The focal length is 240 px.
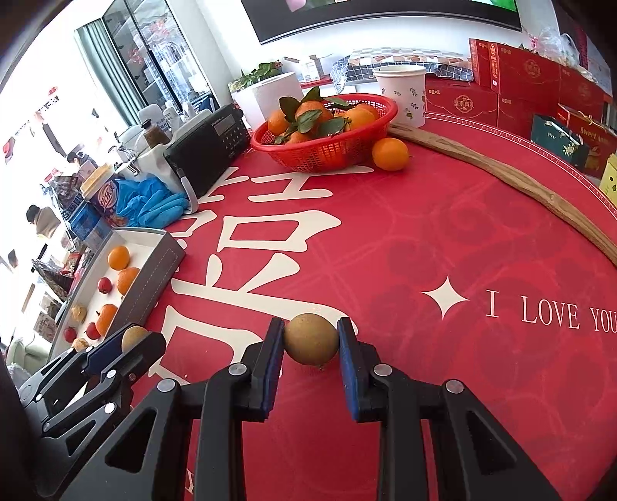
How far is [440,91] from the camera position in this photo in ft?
2.66

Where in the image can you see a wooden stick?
(515, 180)

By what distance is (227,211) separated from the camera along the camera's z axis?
0.836 ft

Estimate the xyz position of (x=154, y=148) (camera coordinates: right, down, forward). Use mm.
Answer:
(-216, -159, 247)

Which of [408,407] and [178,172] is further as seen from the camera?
[178,172]

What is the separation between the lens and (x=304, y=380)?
123 mm

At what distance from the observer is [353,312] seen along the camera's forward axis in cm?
14.0

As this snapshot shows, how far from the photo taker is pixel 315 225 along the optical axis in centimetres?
19.6

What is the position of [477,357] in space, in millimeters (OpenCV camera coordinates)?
(90, 51, 99)

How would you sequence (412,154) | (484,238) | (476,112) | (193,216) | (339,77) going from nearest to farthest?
(484,238)
(412,154)
(193,216)
(476,112)
(339,77)

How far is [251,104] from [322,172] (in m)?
0.21

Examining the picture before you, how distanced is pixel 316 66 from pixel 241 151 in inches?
56.80

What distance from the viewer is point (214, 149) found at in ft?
0.99

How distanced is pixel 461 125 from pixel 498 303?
27.1cm

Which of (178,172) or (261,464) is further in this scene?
(178,172)

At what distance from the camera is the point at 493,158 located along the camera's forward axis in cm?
18.6

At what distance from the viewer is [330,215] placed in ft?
0.65

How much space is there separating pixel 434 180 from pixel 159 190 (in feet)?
1.11

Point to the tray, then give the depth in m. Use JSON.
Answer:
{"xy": [162, 266], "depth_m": 0.203}
